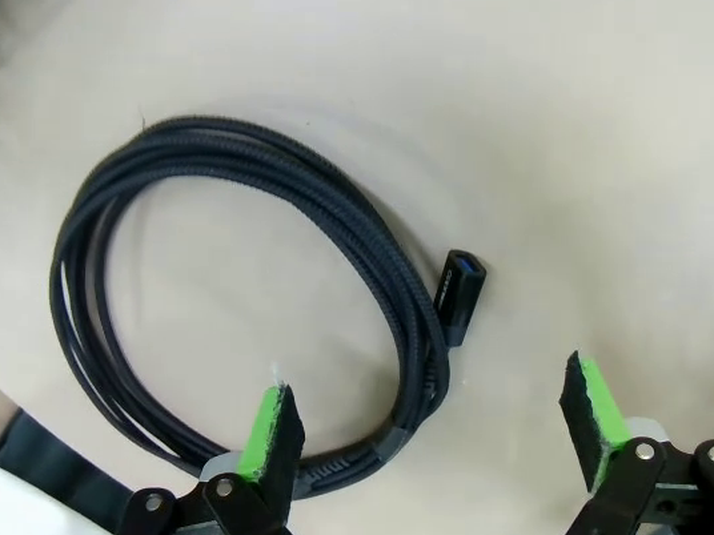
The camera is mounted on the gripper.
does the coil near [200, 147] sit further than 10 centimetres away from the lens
yes
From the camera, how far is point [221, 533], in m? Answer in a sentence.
The z-distance from the camera to point [221, 533] is 0.093 metres.
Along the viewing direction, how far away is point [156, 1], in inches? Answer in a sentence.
The distance from the camera to point [156, 1] is 5.5 inches.
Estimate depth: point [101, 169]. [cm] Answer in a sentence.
From the viewpoint of this photo, point [101, 169] is 15.5 centimetres away.
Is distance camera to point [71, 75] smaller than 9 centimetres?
no
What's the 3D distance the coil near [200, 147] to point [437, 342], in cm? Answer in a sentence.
The distance of the coil near [200, 147] from point [437, 342] is about 10.2 centimetres.
